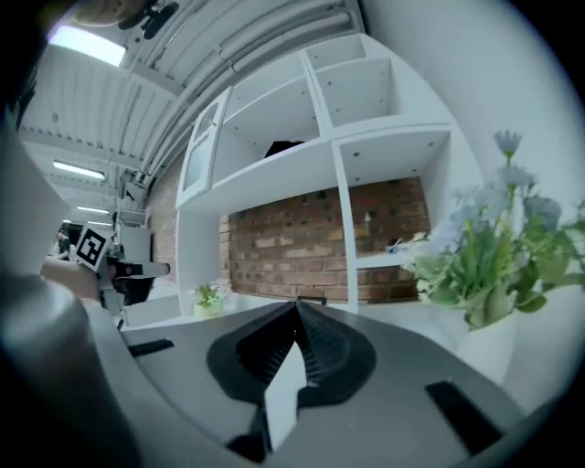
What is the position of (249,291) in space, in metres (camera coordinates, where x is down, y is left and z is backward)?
(0.301, 0.249, -0.698)

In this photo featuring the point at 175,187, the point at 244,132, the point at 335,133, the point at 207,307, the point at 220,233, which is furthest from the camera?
the point at 175,187

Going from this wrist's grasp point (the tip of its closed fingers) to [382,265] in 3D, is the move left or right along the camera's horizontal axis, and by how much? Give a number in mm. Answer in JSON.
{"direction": "right", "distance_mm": 150}

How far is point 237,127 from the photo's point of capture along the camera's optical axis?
0.487m

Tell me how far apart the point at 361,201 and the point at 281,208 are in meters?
0.354

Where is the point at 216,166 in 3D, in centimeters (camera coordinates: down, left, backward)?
(-25.4, 29.4, -43.7)

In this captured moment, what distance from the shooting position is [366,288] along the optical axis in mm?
469

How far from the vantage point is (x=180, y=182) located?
530mm

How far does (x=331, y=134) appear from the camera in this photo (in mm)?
253

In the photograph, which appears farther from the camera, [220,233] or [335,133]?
[220,233]

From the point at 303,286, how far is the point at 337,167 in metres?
0.481

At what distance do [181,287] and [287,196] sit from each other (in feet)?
2.057

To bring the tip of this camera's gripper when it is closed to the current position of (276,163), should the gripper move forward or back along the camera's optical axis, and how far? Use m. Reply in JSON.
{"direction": "forward", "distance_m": 0.221}

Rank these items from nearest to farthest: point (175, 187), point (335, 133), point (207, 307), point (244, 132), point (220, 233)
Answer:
1. point (335, 133)
2. point (207, 307)
3. point (244, 132)
4. point (220, 233)
5. point (175, 187)

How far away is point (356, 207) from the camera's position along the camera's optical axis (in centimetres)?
50.6

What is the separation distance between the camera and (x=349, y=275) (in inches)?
8.91

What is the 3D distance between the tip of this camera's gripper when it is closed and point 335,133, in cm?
31.8

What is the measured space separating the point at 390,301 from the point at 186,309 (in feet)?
2.833

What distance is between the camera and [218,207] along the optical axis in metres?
0.601

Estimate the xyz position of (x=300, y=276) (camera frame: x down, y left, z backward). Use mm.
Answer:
(178, -19, -584)

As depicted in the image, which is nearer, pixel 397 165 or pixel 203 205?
pixel 397 165

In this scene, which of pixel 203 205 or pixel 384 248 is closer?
pixel 384 248

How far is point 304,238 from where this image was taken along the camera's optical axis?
58.8cm

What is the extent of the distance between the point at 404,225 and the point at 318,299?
1.356ft

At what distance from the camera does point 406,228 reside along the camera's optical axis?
0.422m

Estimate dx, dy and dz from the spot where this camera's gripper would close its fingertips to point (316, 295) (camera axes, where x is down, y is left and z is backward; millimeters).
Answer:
(198, -94, -440)

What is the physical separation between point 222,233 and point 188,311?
1.616 feet
